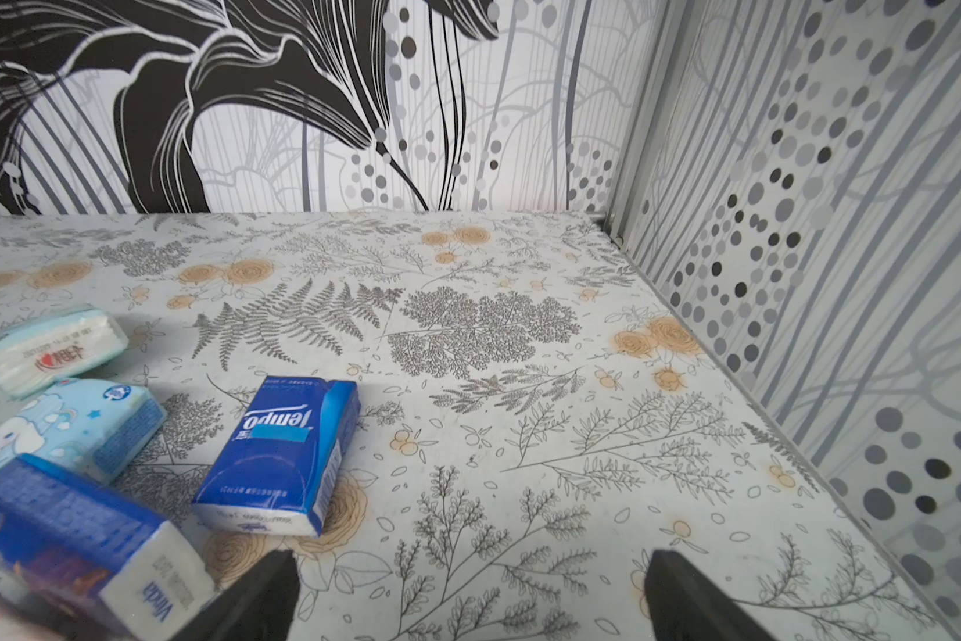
Q1. State the lateral offset of the blue packet at x=266, y=490 with respect to the gripper tips.
Options: right by 0.090 m | left by 0.090 m
A1. left by 0.090 m

Q2. Along the gripper's pointing direction, would the blue packet at x=266, y=490 lie beyond a 0.032 m advance?
Options: Yes | No
A2. Yes

